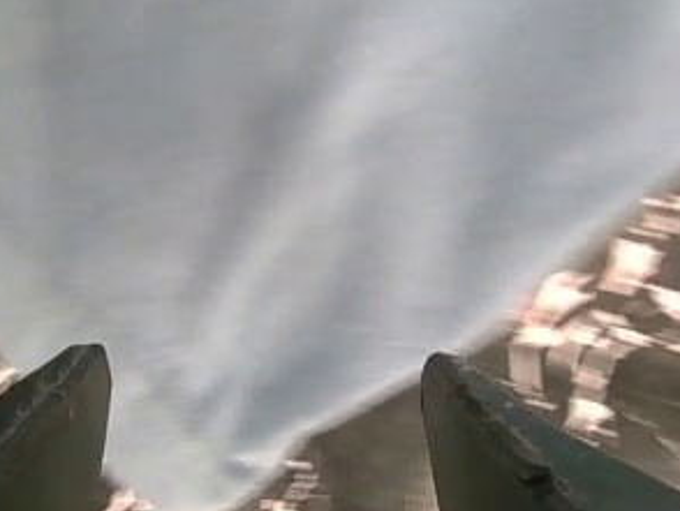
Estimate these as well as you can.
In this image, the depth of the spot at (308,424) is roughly 23 cm.
